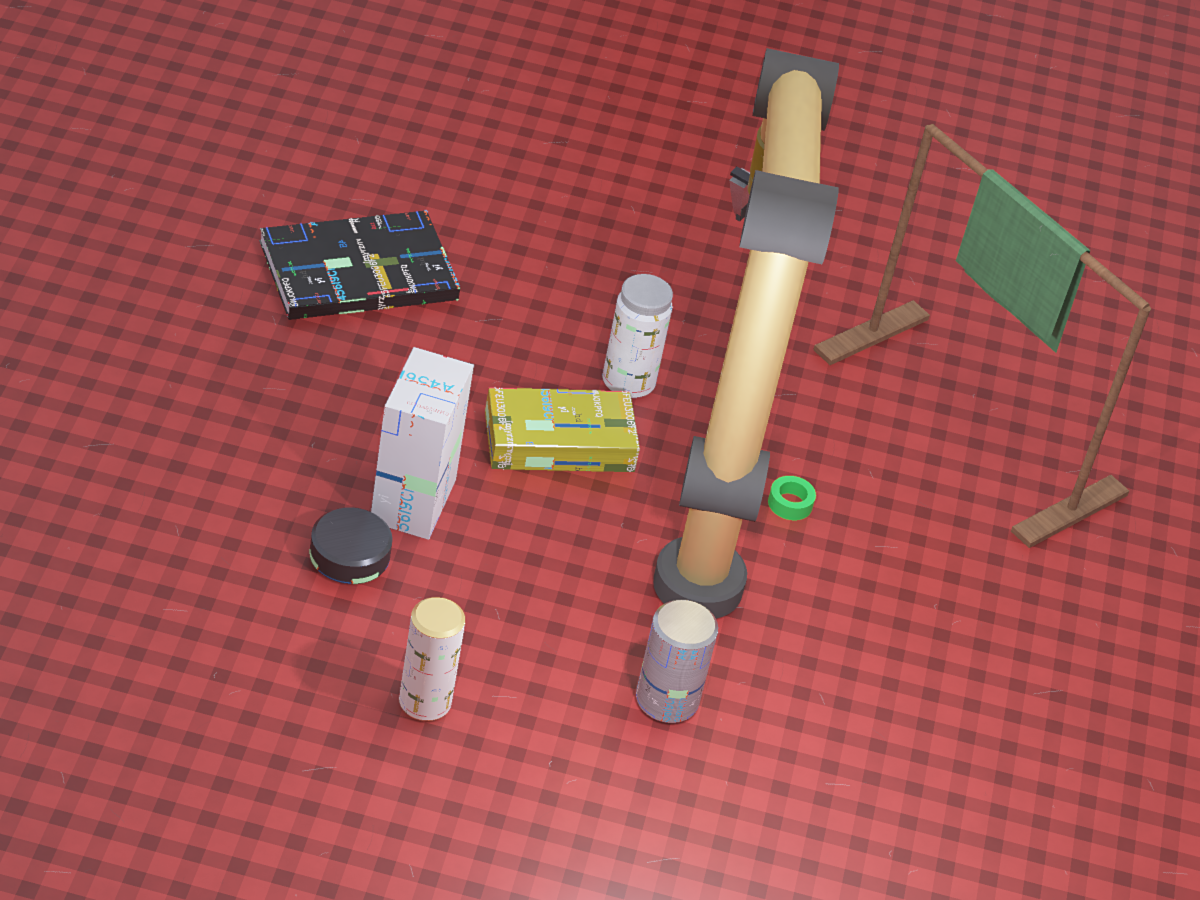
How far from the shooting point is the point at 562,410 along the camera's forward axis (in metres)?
3.211

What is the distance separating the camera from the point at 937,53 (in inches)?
151.88

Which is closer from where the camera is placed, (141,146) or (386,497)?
(386,497)

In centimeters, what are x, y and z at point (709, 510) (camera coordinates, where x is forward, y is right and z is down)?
(297.3, 11.2, 6.2)

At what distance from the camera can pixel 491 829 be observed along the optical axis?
2833 mm

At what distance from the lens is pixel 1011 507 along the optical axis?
326.0 cm

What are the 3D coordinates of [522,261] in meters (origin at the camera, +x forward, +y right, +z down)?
(3.438, -0.092, -0.223)

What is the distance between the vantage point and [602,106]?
12.048 feet

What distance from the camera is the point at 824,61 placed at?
312.5 cm

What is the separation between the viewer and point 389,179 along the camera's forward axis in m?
3.510

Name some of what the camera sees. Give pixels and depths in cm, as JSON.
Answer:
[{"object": "can", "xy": [431, 658], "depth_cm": 284.6}, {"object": "box", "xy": [561, 430], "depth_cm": 318.8}]

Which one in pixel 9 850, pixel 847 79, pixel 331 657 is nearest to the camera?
pixel 9 850

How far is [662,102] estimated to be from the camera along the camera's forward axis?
3696 millimetres

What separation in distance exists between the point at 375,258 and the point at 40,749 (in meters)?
0.806

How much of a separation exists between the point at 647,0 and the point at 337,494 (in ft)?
3.377

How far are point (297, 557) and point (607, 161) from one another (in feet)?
2.594

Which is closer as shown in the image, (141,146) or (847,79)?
(141,146)

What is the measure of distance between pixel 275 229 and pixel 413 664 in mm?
728
